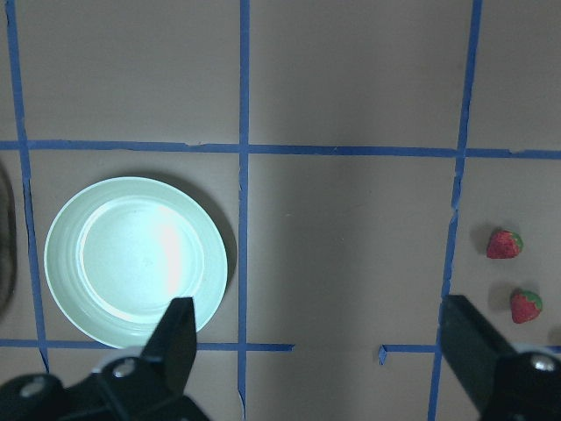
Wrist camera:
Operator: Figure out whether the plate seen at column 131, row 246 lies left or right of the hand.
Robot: Left.
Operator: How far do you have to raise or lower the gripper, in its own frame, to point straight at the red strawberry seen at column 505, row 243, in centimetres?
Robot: Down by 5.7cm.
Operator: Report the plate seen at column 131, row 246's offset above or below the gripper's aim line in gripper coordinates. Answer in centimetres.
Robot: Down by 6.4cm.
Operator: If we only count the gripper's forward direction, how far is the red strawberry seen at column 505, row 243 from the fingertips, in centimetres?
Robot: 28.3cm.
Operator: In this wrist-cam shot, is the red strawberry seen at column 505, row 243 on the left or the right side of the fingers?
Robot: Right.
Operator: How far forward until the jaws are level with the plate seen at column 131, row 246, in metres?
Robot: 0.287m.
